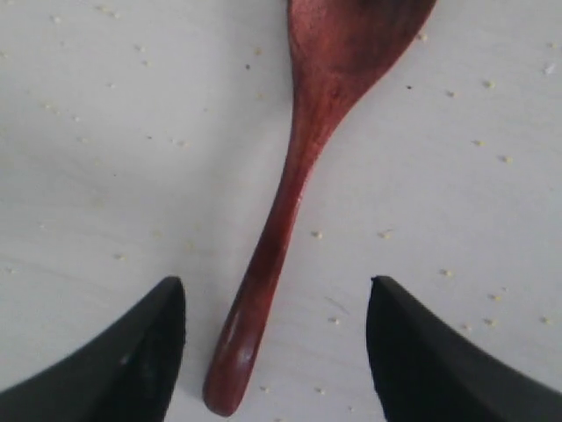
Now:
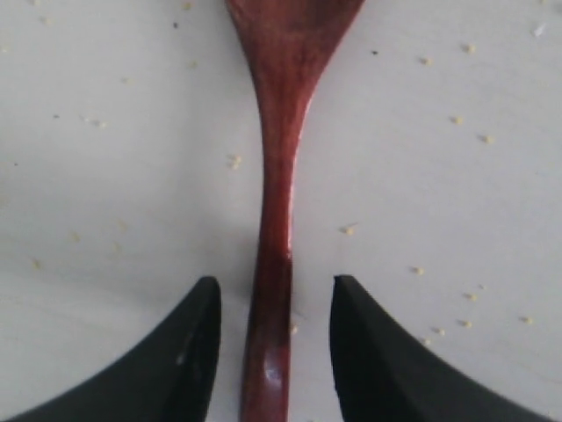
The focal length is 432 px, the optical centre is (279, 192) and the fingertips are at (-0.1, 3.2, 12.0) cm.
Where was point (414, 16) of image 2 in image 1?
[442, 58]
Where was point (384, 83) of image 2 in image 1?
[417, 112]
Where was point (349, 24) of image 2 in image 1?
[383, 75]
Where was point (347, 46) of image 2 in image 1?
[384, 84]
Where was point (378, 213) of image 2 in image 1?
[409, 220]
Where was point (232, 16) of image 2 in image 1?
[291, 49]
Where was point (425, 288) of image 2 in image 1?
[453, 289]
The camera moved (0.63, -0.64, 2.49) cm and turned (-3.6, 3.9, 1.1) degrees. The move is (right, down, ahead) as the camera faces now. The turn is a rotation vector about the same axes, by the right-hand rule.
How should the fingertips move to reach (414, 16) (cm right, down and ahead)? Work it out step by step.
Match in image 1: (442, 58)
Lens distortion: small
Without the rotation = (442, 58) rotated by (3.6, -3.9, -1.1) degrees = (409, 28)
Parallax in y = 28 - 16 = 12 px
Pixels from centre = 28 - 192 = -164 px
Depth = (focal length * move down - pixels from centre * move ahead) / parallax = (432 * (-0.64) - (-164) * 2.49) / 12 = (-276.48 - (-408.36)) / 12 = 131.88 / 12 = 11.0 cm
Right of the camera = (x - centre x) * depth / focal length = (414 - 279) * 11.0 / 432 = 3.4 cm
Down from the camera = (y - centre y) * depth / focal length = (16 - 192) * 11.0 / 432 = -4.5 cm
From the fingertips = (right, down, depth) - fingertips = (3.4, -4.5, 11.0) - (-0.1, 3.2, 12.0) = (3.5, -7.7, -1.0) cm
Between the fingers? no
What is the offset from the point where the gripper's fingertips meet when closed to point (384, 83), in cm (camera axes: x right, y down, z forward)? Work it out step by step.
Match in image 1: (417, 112)
Lens distortion: small
Without the rotation = (417, 112) rotated by (3.6, -3.9, -1.1) degrees = (385, 83)
Parallax in x = 385 - 384 = 1 px, too small to triangulate
Depth ~ 11.7 cm
Right of the camera = (x - centre x) * depth / focal length = (384 - 279) * 11.7 / 432 = 2.8 cm
Down from the camera = (y - centre y) * depth / focal length = (83 - 192) * 11.7 / 432 = -3.0 cm
From the fingertips = (right, down, depth) - fingertips = (2.8, -3.0, 11.7) - (-0.1, 3.2, 12.0) = (2.9, -6.2, -0.3) cm
Between the fingers? no
